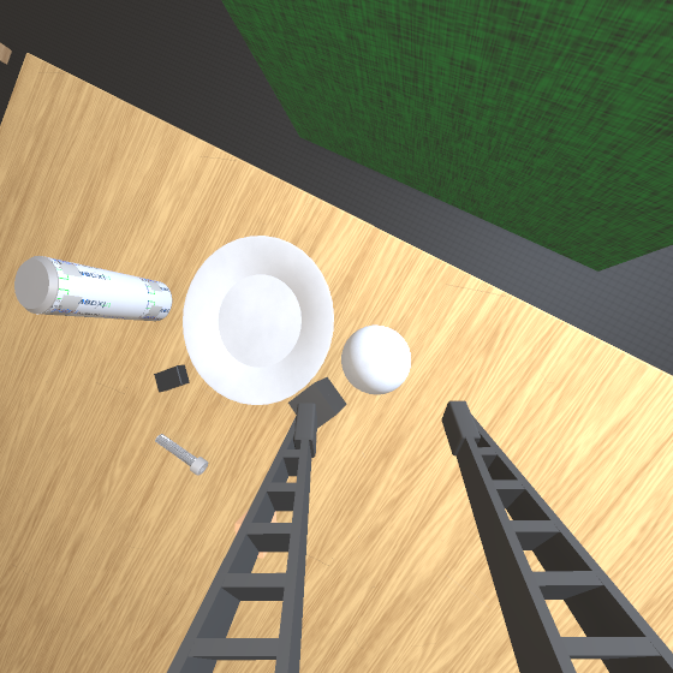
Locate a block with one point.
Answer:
(322, 398)

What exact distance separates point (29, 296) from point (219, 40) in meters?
1.516

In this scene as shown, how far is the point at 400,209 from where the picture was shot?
1.001 meters

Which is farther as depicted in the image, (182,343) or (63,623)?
(63,623)

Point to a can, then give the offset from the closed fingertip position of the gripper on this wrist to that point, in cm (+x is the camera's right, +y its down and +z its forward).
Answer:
(88, 291), offset (-26.2, -8.0, 14.0)

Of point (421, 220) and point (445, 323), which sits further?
point (421, 220)

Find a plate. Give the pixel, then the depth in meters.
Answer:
(257, 320), 0.347 meters

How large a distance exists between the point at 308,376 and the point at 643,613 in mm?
364

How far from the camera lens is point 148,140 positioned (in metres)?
0.395

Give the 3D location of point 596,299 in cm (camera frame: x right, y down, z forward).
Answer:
(76.5, -10.8, 85.4)

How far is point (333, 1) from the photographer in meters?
0.509

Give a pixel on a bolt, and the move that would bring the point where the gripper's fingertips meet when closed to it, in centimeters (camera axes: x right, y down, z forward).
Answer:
(183, 454), offset (-21.3, 11.1, 22.1)

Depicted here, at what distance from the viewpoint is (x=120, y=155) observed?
0.407 m

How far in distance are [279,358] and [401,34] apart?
59.3 cm

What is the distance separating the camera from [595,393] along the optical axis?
0.861 feet

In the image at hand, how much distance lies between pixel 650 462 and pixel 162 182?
0.611 m

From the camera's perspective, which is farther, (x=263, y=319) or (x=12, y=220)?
(x=12, y=220)

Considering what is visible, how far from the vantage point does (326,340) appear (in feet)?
1.024

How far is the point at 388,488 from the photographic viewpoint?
310 mm

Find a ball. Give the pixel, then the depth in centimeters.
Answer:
(376,359), 24.8 centimeters

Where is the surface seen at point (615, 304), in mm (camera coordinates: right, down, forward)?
(810, -92, 842)

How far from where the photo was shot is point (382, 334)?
258 millimetres
